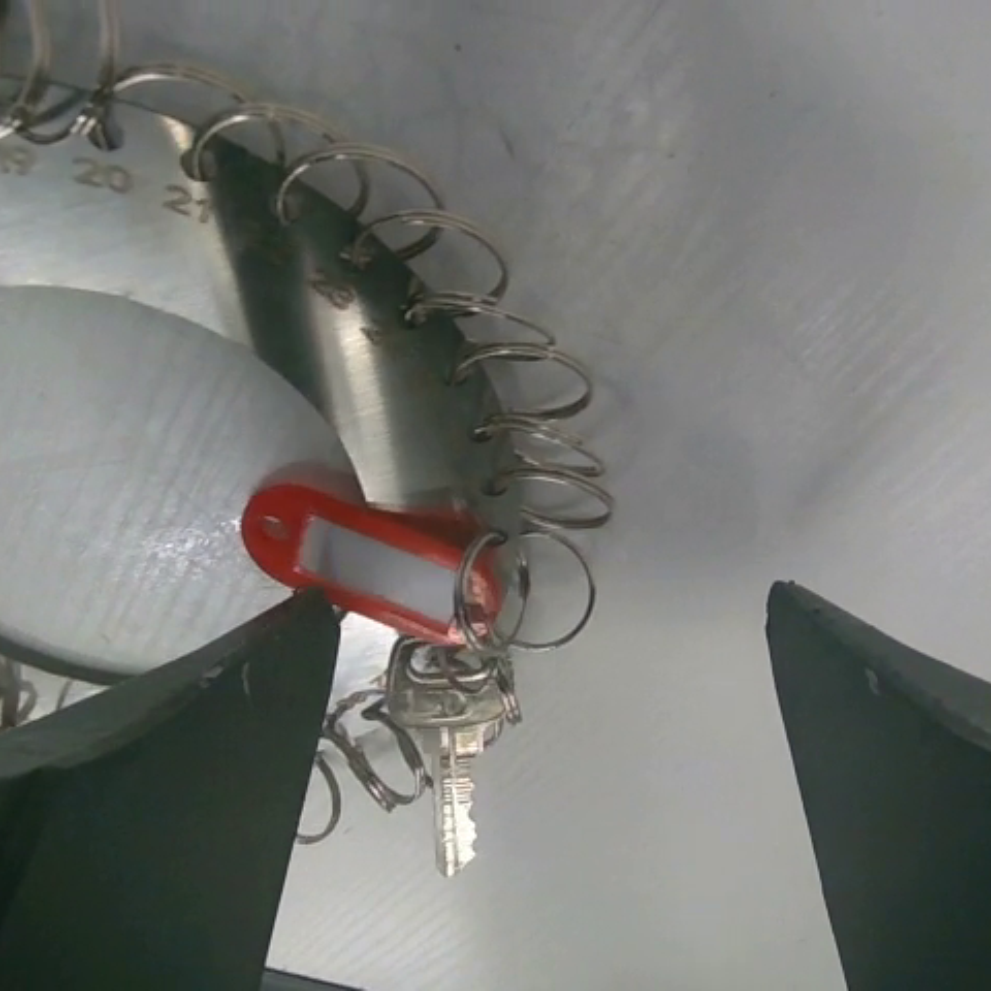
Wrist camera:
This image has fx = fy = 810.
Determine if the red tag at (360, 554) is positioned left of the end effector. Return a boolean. True
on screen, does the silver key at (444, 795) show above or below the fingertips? Below
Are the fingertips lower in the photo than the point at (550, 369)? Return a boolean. True
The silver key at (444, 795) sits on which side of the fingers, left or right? Left
